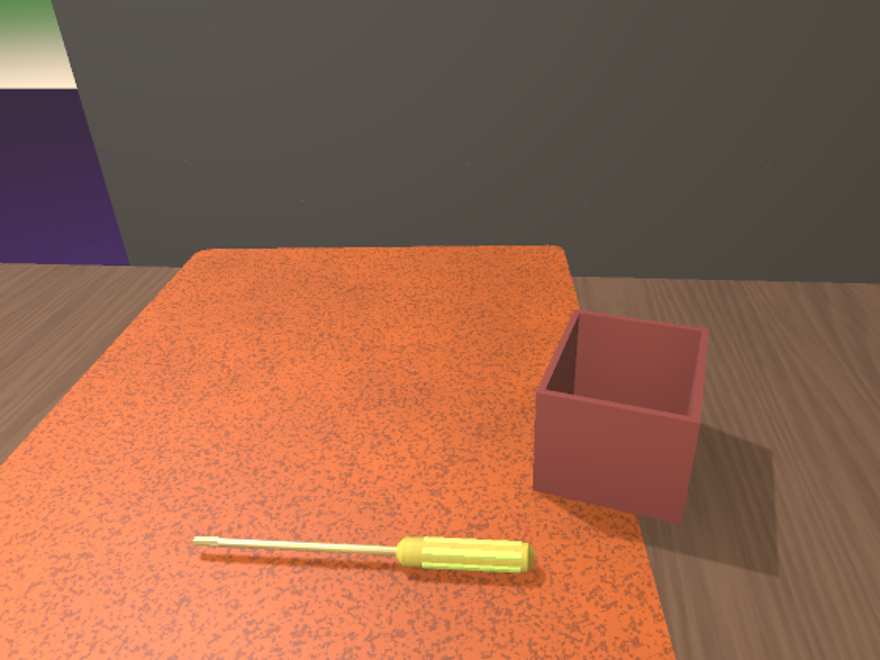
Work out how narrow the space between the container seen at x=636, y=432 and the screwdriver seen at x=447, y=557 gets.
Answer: Around 3.5 centimeters
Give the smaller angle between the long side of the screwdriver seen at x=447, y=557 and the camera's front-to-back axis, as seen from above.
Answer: Around 81°
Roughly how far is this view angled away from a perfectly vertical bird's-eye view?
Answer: Around 60°
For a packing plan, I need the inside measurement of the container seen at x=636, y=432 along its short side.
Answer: Around 5.5 centimeters
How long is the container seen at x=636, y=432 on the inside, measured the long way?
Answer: Around 6.5 centimeters
